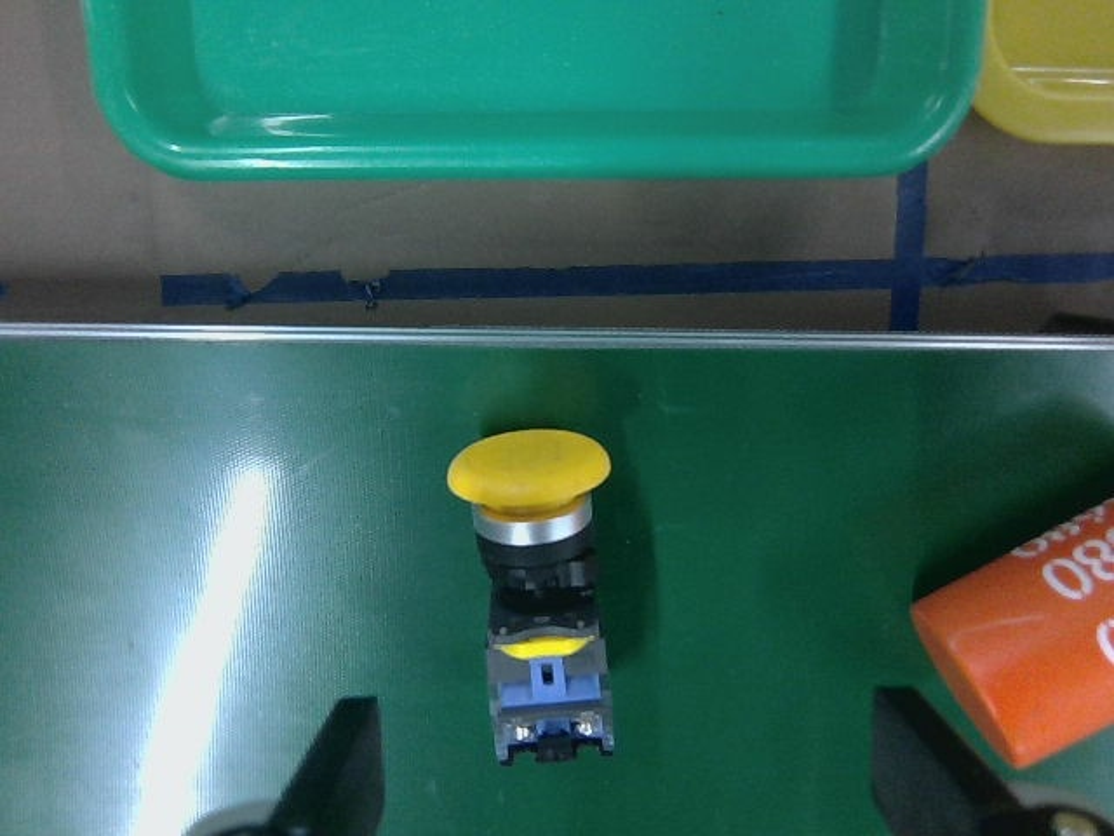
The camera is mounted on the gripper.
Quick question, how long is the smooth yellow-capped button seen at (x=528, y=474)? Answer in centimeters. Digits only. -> 4.0
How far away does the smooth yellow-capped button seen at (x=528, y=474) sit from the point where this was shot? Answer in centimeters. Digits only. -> 19.7
